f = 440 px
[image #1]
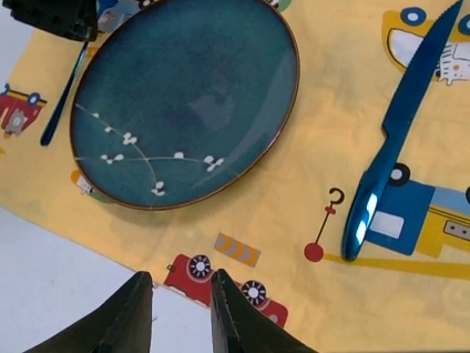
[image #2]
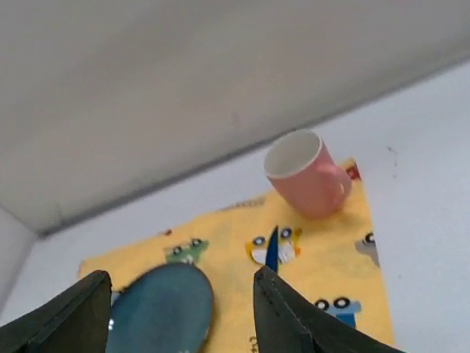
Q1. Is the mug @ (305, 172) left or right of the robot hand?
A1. right

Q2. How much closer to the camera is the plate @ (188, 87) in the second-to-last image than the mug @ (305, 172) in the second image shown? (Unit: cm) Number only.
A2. 13

